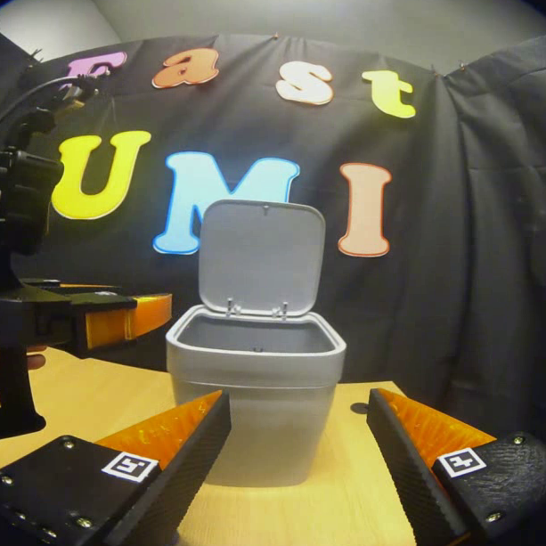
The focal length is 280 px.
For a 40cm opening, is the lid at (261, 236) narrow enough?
yes
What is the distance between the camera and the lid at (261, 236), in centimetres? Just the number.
42.8
